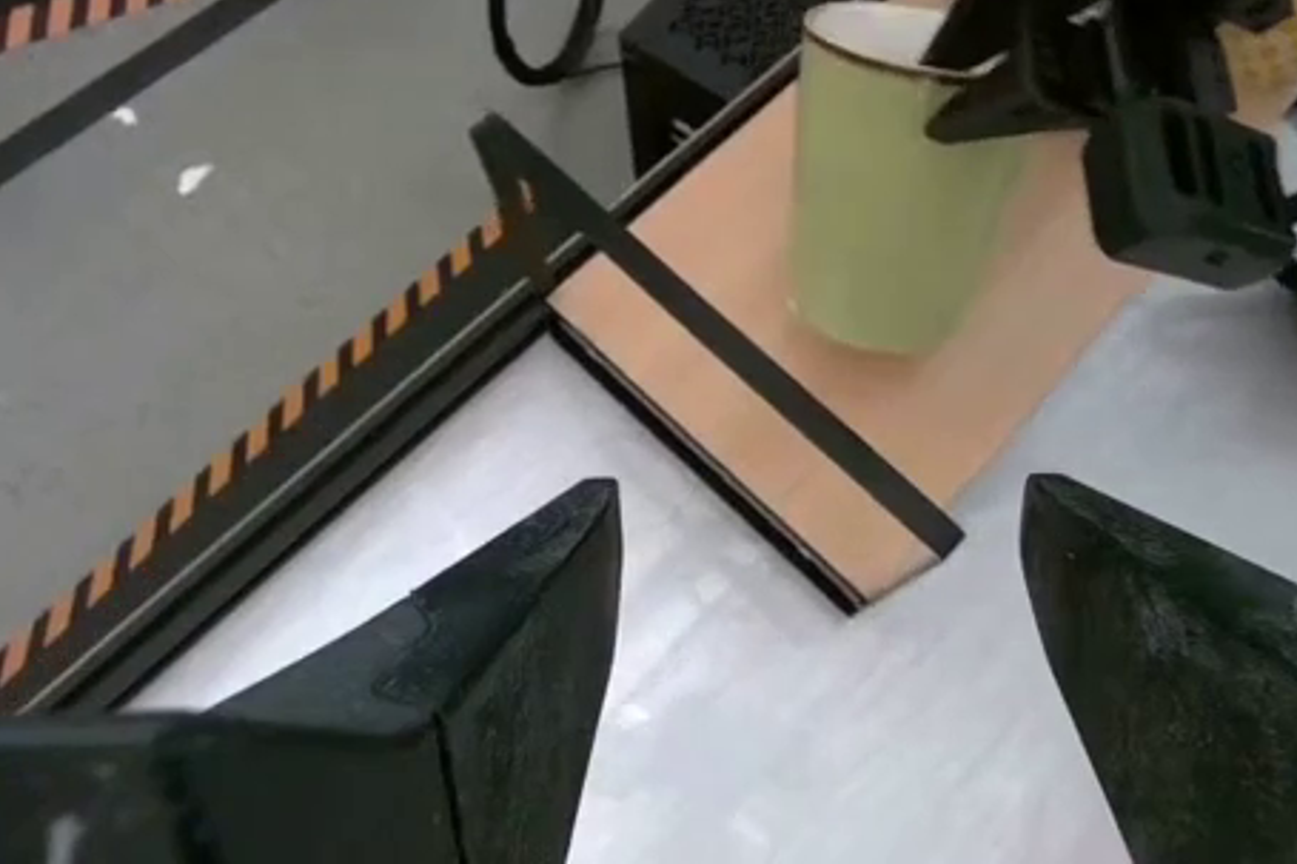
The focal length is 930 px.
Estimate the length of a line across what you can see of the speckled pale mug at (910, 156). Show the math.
Physical size ≈ 13.8 cm
Edge pixels: (900, 351), (919, 10)
Size in the image = sqrt((919 - 900)^2 + (351 - 10)^2) = 342 px
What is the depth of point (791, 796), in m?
0.40
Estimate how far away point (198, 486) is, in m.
1.25
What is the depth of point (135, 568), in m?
1.20
